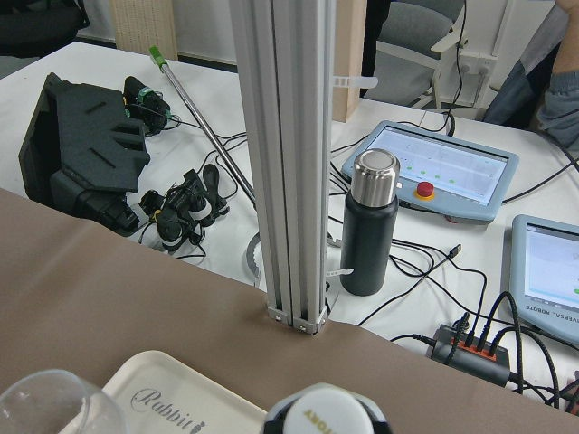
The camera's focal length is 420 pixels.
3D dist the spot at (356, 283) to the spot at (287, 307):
18.5 cm
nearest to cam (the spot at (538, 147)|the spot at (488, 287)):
the spot at (488, 287)
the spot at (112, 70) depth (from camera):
122.0 cm
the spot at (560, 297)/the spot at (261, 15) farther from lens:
the spot at (560, 297)
